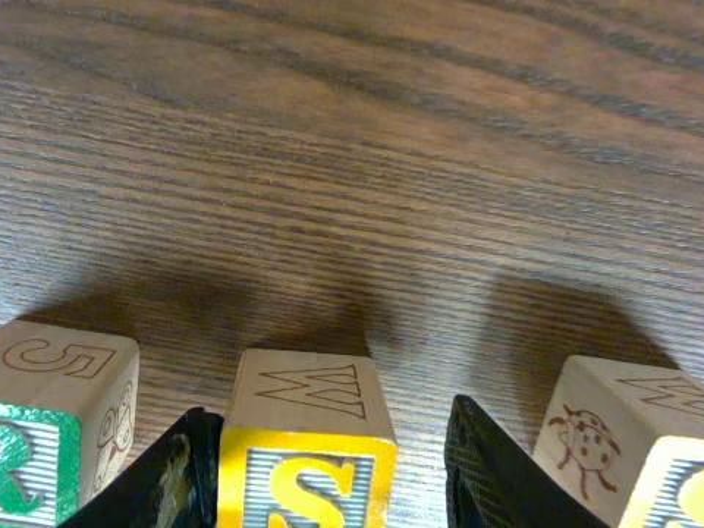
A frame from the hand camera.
The wooden cube near 654,452 is positioned to the gripper's right.
The wooden cube near 654,452 is at a depth of 3.3 inches.
